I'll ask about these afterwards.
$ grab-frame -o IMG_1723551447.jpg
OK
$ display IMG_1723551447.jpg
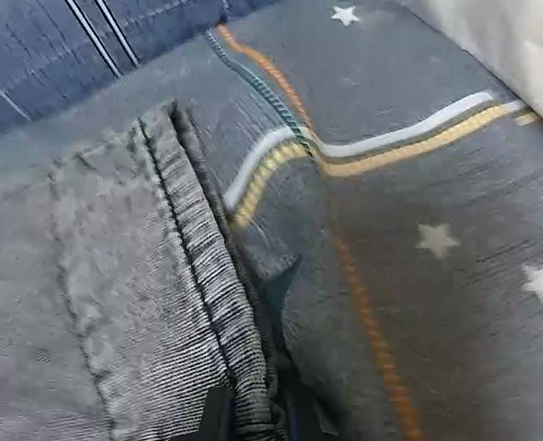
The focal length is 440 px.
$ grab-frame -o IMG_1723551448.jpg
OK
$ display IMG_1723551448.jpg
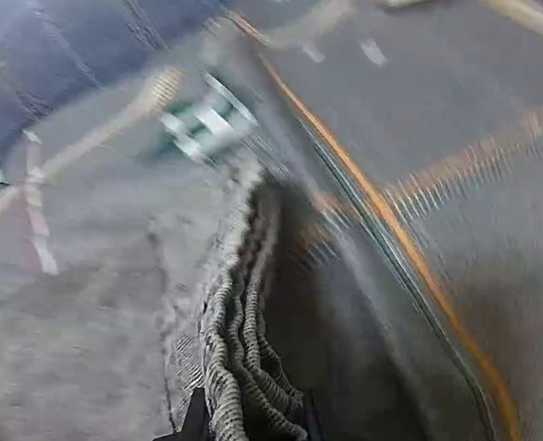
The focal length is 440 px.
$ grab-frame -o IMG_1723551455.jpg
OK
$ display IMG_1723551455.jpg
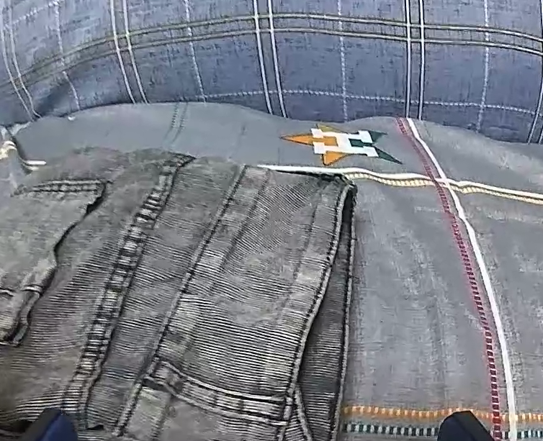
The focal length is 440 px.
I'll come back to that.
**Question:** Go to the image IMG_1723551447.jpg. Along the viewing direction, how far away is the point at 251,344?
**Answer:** 4.7 inches

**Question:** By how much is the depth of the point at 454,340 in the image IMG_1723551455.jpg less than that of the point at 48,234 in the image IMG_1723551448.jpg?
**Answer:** 1.8 inches

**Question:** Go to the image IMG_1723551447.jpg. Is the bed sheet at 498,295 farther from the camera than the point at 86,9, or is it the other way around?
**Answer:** the point at 86,9

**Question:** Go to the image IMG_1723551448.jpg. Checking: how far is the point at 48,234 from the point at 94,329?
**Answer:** 3.6 inches

